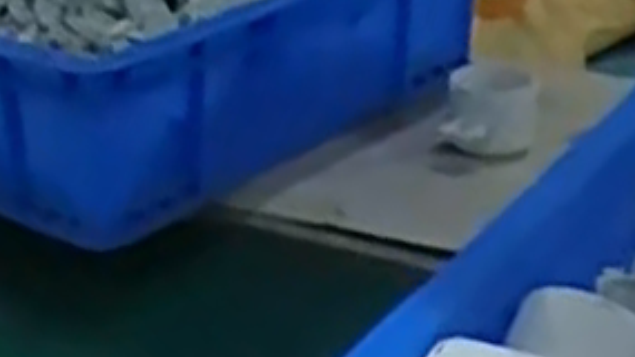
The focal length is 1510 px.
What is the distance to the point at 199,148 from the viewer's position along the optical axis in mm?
881

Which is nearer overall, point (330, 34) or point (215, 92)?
point (215, 92)

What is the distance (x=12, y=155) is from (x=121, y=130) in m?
0.07

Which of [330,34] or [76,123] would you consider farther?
[330,34]

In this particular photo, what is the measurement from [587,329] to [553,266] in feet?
0.28

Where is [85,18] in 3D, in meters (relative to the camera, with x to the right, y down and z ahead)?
(-0.156, -0.107, 1.008)

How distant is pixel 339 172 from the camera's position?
0.96 meters

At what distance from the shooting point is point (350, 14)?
98.6 cm

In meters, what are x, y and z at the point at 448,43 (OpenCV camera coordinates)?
(0.092, -0.095, 1.088)

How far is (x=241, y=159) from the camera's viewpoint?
36.05 inches

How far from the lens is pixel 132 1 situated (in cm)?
101.3

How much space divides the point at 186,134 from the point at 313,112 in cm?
12.8

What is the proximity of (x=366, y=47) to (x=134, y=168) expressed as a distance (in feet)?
0.70

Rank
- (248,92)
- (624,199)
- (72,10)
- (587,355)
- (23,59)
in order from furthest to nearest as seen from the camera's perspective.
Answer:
(72,10)
(248,92)
(23,59)
(624,199)
(587,355)

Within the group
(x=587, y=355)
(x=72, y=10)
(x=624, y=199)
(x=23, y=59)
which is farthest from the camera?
(x=72, y=10)

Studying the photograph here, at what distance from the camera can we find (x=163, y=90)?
0.85m

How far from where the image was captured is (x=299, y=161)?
959 mm

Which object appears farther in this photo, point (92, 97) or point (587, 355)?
point (92, 97)

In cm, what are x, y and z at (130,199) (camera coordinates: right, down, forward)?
(-10.9, 1.2, 87.4)

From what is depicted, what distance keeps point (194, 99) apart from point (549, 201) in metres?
0.26

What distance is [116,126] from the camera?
2.766ft

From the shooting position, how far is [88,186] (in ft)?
2.85

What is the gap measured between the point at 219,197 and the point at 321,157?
0.307ft
